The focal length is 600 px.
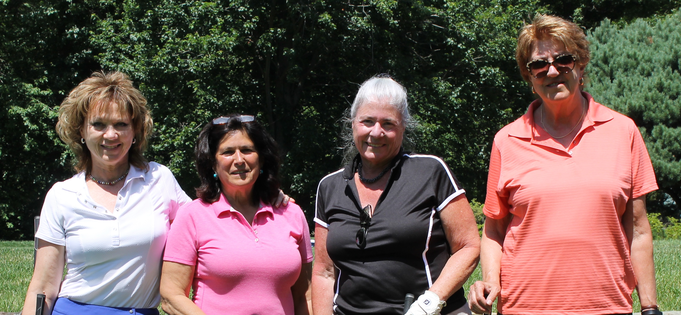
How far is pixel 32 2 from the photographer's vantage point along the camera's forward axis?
20.8 m

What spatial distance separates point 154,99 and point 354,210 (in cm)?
1750

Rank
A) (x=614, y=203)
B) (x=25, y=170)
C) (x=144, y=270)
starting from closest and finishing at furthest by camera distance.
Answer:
(x=614, y=203) < (x=144, y=270) < (x=25, y=170)

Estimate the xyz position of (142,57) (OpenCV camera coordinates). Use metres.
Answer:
(-6.17, -3.11, 18.77)

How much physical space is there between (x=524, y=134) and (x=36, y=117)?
21.4 metres

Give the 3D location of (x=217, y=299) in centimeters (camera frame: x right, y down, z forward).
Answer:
(-60, 69, 294)

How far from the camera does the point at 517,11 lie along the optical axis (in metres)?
20.9

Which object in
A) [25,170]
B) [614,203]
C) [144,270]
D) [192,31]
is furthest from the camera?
[25,170]

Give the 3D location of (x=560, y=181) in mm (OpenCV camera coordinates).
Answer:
(935, 102, 2566)

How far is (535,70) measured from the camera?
2748mm

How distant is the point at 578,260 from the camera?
2.56 meters

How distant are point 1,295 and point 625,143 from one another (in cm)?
624

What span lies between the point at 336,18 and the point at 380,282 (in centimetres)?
1607

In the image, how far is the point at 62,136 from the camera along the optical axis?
10.6ft

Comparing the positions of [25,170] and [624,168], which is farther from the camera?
[25,170]

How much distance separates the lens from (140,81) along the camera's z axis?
19.4m

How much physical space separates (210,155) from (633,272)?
6.89 ft

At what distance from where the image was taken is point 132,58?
20.5m

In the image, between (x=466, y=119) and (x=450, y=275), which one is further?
(x=466, y=119)

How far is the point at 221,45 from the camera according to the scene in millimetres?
17562

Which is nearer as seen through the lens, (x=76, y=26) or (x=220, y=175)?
(x=220, y=175)

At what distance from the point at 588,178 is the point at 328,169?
1720 centimetres

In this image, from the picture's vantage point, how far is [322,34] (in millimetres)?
18578
